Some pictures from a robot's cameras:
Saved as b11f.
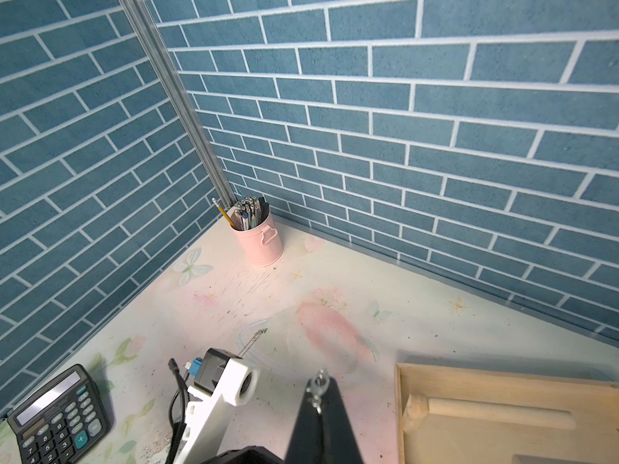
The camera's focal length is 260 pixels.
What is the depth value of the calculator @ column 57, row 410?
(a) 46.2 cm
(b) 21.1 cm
(a)
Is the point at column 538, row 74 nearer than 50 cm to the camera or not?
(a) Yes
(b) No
(a)
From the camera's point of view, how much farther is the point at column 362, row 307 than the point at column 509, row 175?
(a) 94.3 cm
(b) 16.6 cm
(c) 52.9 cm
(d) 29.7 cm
(b)
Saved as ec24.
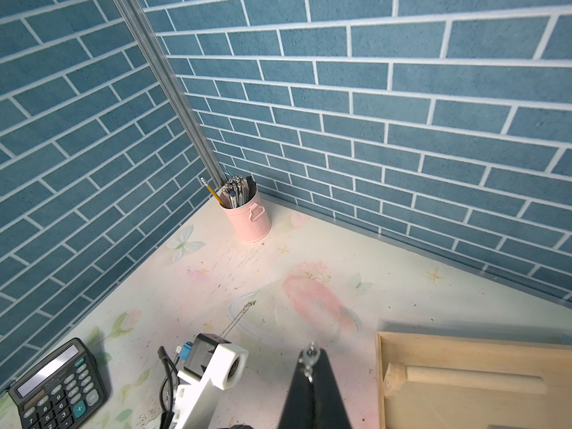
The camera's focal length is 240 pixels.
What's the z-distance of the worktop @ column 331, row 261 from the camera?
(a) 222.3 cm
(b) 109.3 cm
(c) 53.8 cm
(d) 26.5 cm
(c)
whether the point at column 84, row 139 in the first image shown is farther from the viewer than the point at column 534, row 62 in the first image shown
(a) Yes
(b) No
(a)
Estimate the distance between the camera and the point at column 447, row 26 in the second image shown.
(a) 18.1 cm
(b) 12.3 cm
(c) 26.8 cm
(c)
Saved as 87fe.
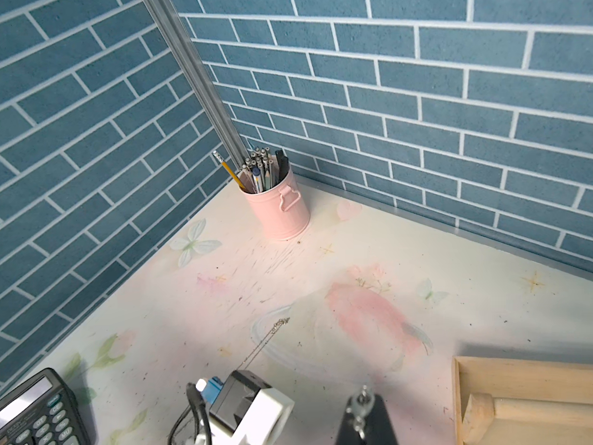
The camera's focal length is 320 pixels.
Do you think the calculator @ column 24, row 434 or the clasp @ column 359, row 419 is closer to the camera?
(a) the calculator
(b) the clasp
(b)
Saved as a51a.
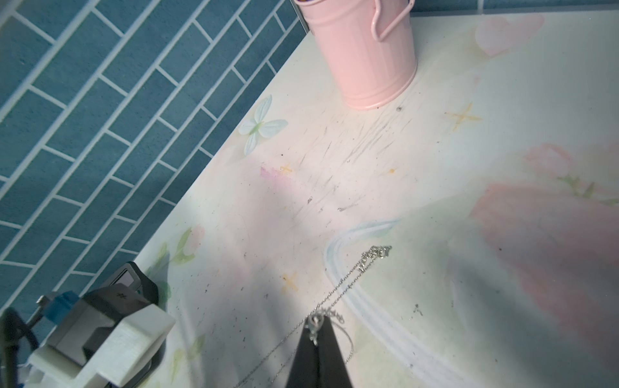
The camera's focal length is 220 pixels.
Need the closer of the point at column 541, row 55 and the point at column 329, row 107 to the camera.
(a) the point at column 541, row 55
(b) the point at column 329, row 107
(a)
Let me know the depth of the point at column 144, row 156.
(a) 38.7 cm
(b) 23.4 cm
(a)
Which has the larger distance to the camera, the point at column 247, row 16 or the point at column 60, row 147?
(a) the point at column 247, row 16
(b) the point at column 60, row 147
(a)
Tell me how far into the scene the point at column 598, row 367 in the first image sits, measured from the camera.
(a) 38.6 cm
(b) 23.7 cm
(a)
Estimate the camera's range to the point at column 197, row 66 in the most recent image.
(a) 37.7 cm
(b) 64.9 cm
(a)
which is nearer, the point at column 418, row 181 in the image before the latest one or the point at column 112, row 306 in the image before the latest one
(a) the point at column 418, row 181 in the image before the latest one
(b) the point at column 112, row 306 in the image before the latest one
(a)
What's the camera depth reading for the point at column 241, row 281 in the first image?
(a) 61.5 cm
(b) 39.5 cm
(a)
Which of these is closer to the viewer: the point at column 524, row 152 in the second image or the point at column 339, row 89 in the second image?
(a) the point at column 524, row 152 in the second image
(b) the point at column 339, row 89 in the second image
(a)
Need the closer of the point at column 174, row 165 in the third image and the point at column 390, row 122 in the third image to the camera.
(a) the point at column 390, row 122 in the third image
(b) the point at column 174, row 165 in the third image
(a)
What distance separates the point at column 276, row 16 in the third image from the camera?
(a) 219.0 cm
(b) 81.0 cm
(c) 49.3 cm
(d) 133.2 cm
(c)
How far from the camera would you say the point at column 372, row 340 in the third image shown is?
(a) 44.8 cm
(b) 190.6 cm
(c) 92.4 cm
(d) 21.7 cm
(a)
